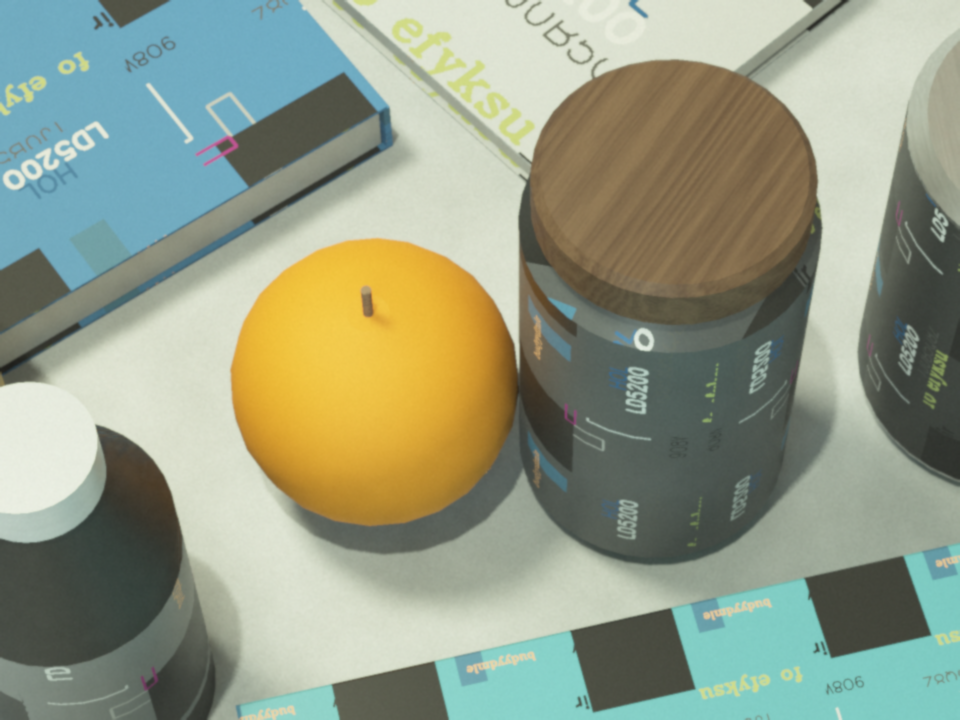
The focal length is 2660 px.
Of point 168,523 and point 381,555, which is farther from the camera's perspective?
point 381,555

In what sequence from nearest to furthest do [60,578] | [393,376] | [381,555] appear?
[60,578] → [393,376] → [381,555]

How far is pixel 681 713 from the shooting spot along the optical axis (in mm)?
574

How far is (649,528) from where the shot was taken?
0.635m

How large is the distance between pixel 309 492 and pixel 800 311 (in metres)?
0.127

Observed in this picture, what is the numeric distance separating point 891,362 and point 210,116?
191 mm

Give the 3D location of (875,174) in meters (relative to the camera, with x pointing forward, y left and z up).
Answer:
(0.711, -0.106, 0.050)

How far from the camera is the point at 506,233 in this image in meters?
0.704

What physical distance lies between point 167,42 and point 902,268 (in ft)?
0.710

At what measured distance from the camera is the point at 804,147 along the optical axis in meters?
0.564

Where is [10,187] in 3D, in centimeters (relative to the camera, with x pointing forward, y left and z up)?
(69.0, 12.2, 4.5)

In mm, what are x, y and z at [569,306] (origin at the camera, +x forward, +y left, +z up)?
(567, -19, 11)

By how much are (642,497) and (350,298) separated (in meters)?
0.083

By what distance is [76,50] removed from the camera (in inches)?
28.04

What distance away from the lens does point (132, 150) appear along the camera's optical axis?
2.283ft

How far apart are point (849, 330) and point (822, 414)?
0.026m

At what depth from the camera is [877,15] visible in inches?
29.05

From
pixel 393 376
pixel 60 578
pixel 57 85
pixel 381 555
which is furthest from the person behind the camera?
pixel 57 85

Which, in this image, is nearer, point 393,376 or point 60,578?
point 60,578

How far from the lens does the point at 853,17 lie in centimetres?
73.8

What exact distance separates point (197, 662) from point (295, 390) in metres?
0.066

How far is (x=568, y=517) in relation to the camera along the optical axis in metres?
0.647
